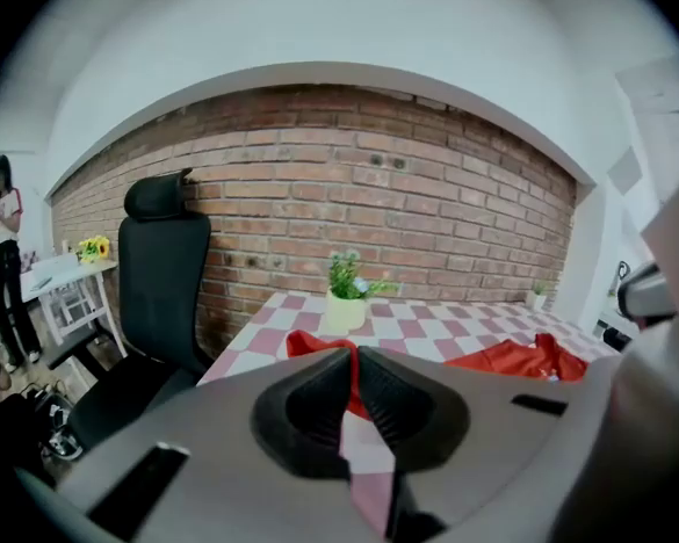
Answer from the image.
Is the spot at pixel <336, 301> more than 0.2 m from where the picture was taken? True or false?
true
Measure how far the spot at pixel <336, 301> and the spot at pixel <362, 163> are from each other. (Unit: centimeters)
~40.6 cm
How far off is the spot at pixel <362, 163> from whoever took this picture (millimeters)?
~470 mm
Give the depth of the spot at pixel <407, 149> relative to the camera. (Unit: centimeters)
~44.8 cm
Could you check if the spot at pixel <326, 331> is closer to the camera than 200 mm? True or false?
false
